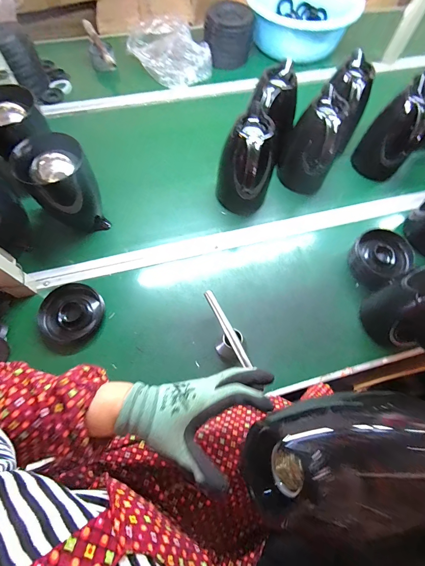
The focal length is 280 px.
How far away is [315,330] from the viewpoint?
1.980 feet

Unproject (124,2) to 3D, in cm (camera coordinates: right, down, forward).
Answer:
(-40.3, -128.1, 129.6)

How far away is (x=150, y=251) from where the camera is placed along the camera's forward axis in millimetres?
663

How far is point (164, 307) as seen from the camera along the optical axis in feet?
2.024

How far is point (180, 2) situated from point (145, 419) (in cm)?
179.8

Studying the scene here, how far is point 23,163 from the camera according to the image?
1.780 feet

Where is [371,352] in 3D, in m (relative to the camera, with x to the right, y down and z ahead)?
(0.328, 0.144, 0.588)

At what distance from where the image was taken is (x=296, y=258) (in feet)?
2.199

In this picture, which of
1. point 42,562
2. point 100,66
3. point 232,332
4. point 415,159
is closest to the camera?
point 42,562

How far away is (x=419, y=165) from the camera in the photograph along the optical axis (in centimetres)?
81.9

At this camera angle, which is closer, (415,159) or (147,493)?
(147,493)

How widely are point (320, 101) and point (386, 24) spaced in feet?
2.040

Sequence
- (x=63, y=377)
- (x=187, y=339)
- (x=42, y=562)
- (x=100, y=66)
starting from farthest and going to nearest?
(x=100, y=66), (x=187, y=339), (x=63, y=377), (x=42, y=562)

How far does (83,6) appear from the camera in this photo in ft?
4.231

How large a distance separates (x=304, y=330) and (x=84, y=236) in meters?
0.567

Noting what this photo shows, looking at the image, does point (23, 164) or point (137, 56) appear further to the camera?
point (137, 56)

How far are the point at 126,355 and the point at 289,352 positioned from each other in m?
0.330

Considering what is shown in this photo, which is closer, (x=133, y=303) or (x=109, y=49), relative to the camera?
(x=133, y=303)

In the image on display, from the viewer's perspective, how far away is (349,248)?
0.669 meters

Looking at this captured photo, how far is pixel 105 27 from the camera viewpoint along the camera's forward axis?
4.066ft

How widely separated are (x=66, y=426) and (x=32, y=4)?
1.748 m

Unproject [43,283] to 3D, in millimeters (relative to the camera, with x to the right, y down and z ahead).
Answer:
(-366, 1, 614)

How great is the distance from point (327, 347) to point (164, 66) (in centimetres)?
96.8
